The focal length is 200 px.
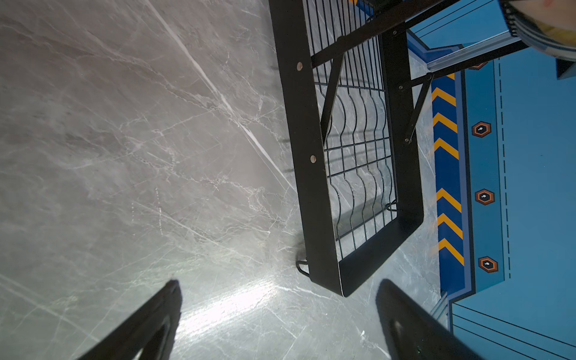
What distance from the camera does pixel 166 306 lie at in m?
0.08

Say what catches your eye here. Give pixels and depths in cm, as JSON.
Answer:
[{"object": "black dish rack", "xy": [306, 140], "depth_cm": 22.6}]

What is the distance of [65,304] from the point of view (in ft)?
0.49

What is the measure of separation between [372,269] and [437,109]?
70.0 centimetres

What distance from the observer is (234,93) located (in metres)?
0.23

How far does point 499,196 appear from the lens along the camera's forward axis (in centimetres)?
60.3

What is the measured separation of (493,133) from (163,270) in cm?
88.6

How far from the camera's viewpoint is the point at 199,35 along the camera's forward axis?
21.1cm

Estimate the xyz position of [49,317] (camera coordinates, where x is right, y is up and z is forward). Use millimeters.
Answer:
(-165, -94, 143)

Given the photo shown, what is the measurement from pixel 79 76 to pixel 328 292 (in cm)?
38.1

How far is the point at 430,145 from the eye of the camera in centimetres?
65.2

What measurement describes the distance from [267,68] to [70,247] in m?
0.26

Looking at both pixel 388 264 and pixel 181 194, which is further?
pixel 388 264

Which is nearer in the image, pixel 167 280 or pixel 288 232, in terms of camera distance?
pixel 167 280

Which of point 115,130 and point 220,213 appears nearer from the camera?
point 115,130

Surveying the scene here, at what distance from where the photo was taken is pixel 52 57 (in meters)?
0.15

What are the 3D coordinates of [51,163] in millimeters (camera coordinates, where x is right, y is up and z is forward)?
(-166, 9, 146)

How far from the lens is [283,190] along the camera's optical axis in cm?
27.4
